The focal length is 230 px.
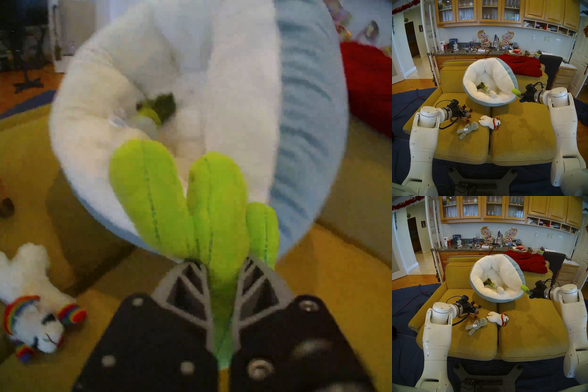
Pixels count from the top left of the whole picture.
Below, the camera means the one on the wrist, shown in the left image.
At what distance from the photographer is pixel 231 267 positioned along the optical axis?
0.322 ft

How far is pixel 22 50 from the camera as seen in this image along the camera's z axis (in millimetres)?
2951

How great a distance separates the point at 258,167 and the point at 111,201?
0.183m

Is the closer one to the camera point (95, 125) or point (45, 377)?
point (45, 377)

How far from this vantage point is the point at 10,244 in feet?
1.105

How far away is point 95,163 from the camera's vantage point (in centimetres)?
29.7

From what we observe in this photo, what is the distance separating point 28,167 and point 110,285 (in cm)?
33.2

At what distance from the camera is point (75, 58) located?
15.55 inches

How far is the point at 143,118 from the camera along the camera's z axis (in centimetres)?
33.9

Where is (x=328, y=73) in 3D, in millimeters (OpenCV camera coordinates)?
(105, -99, 164)

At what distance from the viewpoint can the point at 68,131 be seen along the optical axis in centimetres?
33.3

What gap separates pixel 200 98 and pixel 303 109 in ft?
1.086

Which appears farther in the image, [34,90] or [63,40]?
[63,40]

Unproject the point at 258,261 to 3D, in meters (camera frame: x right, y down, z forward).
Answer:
(0.028, 0.030, 0.101)

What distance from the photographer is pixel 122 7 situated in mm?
2720

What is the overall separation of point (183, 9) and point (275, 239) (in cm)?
45.2

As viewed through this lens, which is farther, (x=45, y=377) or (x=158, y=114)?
(x=158, y=114)
